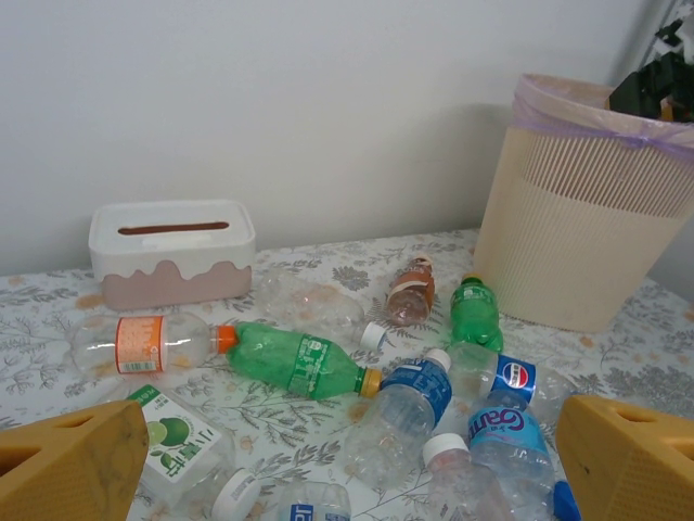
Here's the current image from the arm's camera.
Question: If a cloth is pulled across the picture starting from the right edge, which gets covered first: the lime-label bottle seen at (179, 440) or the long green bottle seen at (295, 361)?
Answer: the long green bottle

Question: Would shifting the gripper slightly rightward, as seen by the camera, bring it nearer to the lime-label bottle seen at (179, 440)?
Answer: no

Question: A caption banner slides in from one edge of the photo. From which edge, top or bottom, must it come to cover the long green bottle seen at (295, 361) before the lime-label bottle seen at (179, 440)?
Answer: top

